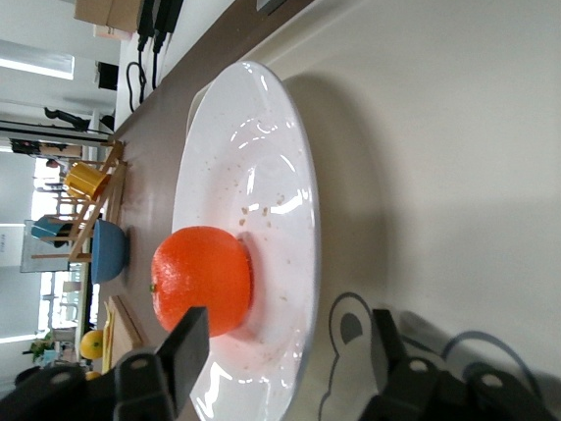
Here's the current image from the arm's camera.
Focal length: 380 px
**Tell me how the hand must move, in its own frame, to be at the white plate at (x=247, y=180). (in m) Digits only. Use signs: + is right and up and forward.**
[-0.038, 0.051, 0.122]

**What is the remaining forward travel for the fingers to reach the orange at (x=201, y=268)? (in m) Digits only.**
0.075

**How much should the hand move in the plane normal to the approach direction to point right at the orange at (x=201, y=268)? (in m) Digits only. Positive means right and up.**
[-0.061, 0.000]

